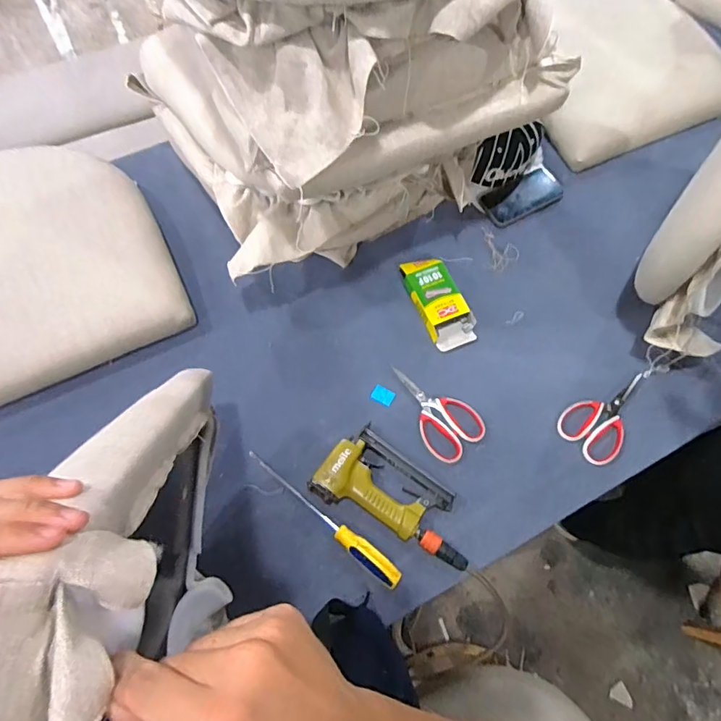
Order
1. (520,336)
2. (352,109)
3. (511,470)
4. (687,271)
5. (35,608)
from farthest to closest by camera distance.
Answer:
(520,336) > (511,470) > (687,271) > (352,109) > (35,608)

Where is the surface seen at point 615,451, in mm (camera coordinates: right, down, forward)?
(416, 148, 762)

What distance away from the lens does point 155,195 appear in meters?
0.92

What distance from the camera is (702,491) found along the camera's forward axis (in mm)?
763

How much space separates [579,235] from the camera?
3.014 feet

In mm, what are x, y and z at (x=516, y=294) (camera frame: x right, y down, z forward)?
(292, -123, 876)

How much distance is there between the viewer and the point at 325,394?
797 mm

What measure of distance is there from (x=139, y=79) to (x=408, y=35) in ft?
1.80

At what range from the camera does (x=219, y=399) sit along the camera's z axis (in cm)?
79.8

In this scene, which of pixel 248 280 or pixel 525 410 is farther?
pixel 248 280

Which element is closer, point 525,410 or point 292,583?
point 292,583

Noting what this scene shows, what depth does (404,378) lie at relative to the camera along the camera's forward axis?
31.71 inches

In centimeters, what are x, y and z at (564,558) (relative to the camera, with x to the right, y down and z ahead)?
(61.4, 59.7, 141.0)

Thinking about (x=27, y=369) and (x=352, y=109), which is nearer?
(x=352, y=109)

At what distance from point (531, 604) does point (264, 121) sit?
141.6 cm

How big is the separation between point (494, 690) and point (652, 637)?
2.761 feet

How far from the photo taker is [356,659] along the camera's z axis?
1.717 ft

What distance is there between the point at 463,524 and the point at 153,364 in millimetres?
585

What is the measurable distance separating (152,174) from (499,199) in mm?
697

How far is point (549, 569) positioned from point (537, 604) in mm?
104

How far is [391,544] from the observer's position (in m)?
0.71

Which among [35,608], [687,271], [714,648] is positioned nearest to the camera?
[35,608]

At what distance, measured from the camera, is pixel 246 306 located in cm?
85.4
